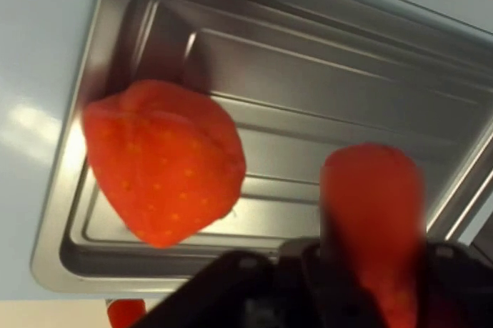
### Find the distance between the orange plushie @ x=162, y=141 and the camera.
That's 160 millimetres.

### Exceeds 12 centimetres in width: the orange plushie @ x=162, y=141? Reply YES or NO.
NO

